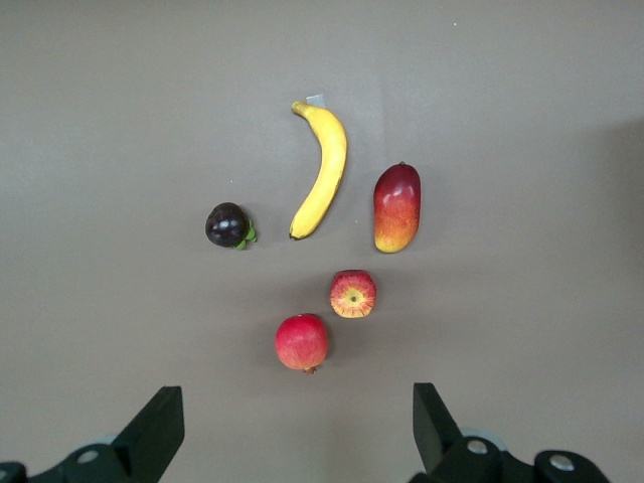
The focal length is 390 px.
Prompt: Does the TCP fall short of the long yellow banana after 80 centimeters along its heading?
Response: No.

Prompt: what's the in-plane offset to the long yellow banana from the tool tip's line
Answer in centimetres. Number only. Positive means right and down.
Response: +1.0, -19.2

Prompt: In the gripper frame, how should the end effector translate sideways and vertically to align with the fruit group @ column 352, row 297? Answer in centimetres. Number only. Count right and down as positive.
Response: +4.7, +3.9

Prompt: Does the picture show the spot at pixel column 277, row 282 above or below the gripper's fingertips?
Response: Above.

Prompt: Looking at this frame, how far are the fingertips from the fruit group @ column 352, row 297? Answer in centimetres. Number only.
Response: 36.5

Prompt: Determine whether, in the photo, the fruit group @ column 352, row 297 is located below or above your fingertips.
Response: Above.

